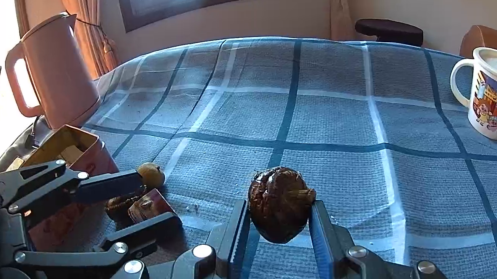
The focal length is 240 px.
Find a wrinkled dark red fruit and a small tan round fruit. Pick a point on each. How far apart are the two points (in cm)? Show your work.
Wrinkled dark red fruit: pixel (279, 197), depth ~ 10.8 cm
Small tan round fruit: pixel (150, 171), depth ~ 18.9 cm
Gap across the image ~ 11.5 cm
Depth gap = 18.9 - 10.8 = 8.1 cm
Straight-line distance = sqrt(gap across the image**2 + depth gap**2) = sqrt(11.5**2 + 8.1**2) = 14.1 cm
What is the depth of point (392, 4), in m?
1.760
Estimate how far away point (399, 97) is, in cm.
28.3
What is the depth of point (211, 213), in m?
0.173
